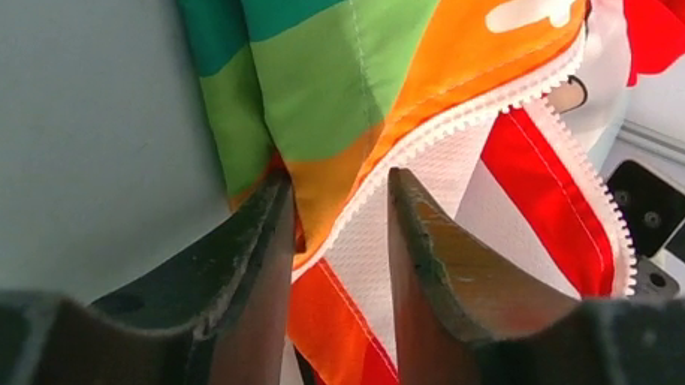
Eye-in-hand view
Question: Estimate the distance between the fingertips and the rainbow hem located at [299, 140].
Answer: 3.4 cm.

